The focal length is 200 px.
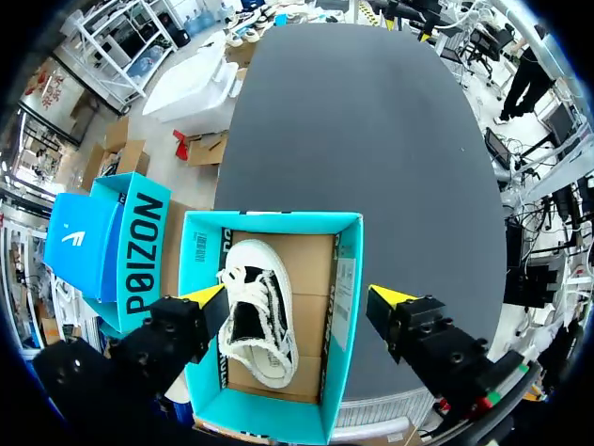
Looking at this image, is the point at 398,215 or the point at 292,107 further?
the point at 292,107

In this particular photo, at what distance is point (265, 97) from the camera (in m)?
0.423

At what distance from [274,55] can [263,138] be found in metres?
0.346

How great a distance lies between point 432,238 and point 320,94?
1.332ft

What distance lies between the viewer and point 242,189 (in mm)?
385

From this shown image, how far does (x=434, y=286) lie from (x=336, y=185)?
0.279 metres

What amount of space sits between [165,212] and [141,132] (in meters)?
1.934

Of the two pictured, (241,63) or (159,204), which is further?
(241,63)

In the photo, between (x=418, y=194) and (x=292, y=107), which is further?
(x=292, y=107)

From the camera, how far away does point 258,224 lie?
27.5cm

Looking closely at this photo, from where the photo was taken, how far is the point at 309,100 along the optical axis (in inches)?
15.89

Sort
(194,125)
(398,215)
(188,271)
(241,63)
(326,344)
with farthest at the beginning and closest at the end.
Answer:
(241,63) > (194,125) > (398,215) > (326,344) > (188,271)

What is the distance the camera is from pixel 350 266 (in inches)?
8.75

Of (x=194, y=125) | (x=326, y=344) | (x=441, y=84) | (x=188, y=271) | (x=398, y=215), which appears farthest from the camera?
(x=194, y=125)

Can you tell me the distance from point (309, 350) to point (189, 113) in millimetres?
919

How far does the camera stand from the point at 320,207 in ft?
1.175

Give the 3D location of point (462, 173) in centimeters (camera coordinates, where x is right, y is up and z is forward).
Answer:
(37.9, 11.0, 32.7)

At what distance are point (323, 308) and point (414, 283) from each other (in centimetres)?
17.4

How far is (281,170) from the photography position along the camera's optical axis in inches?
14.98

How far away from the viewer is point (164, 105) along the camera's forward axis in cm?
57.1

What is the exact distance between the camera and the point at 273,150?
0.391 metres

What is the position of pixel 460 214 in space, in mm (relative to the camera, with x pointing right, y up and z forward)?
(344, 17, 316)

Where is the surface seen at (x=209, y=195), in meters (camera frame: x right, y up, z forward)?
(-0.584, 0.182, 1.223)
